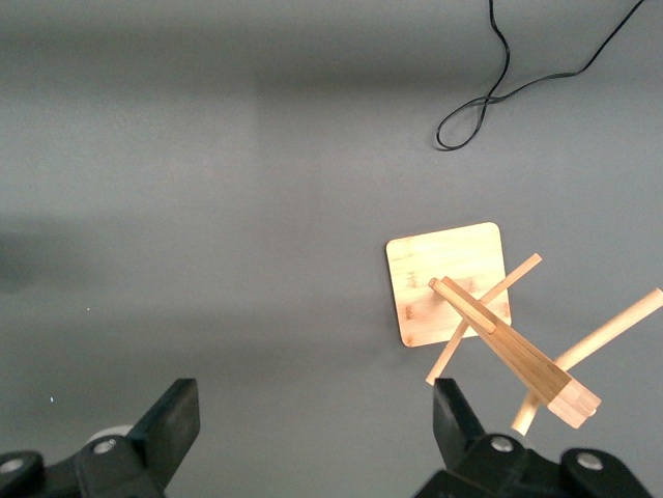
[INFO] depth reading for the spot at pixel (622, 307): 58.8 centimetres
[INFO] the spot at pixel (195, 327) / the spot at pixel (382, 414) distance: 31.6 centimetres
[INFO] range to the spot at pixel (388, 476): 63.0 centimetres
[INFO] estimated depth of the spot at pixel (478, 218): 57.5 centimetres
[INFO] estimated 3D distance, the spot at pixel (536, 45) to the spot at pixel (456, 455): 59.7 centimetres
[INFO] shallower of the spot at pixel (536, 45) and the spot at pixel (456, 455): The spot at pixel (456, 455)
[INFO] depth to the spot at pixel (195, 327): 60.3 centimetres
[INFO] the spot at pixel (382, 414) distance from lens: 61.6 centimetres
